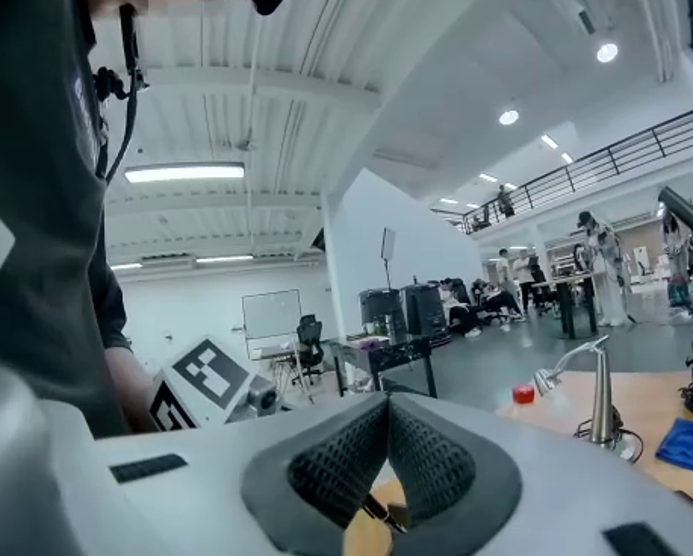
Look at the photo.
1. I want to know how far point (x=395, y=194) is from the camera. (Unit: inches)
About 153.8 in.
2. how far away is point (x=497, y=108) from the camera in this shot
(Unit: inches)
Estimated at 104.9 in.
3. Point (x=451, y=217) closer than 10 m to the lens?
Yes
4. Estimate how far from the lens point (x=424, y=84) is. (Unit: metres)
About 1.380 m from the camera.
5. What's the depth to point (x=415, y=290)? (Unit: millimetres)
That's 3474 mm.
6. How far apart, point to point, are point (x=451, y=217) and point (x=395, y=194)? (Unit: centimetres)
~185.8 cm
